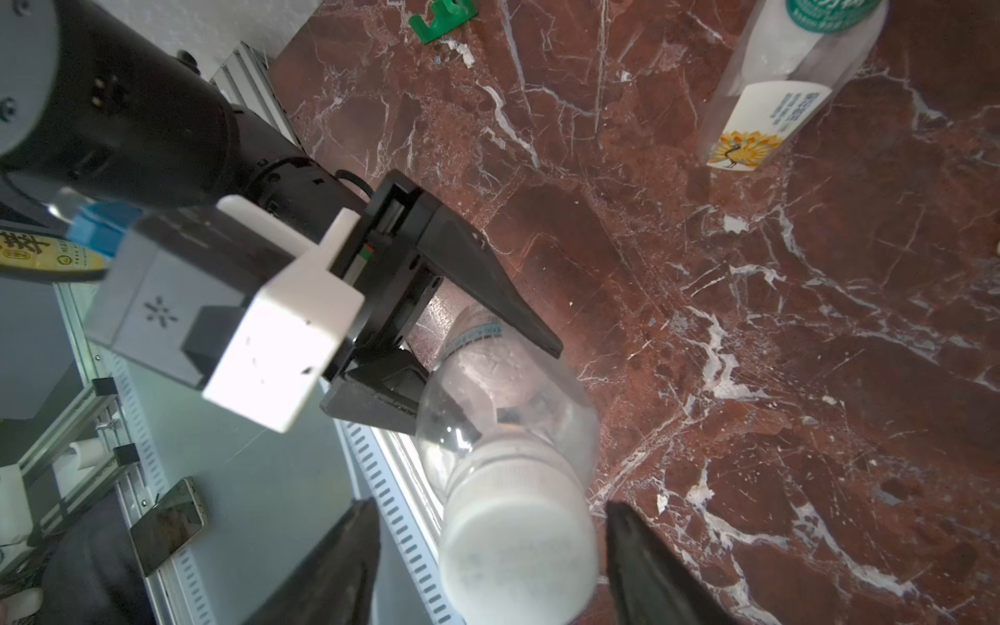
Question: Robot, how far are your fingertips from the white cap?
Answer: About 1.7 centimeters from the white cap.

